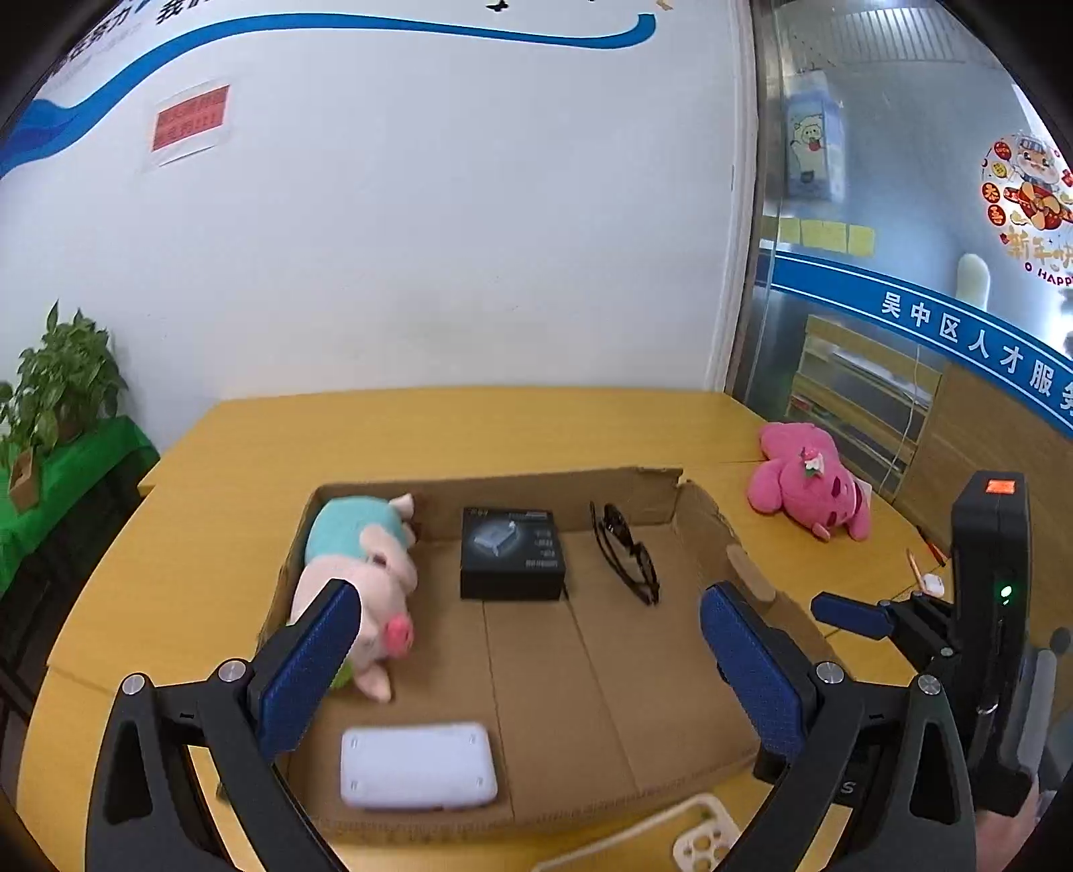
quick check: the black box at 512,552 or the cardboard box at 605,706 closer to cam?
the cardboard box
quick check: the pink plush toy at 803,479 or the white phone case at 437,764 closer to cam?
the white phone case
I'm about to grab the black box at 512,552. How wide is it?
100 millimetres
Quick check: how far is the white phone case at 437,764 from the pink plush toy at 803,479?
587 millimetres
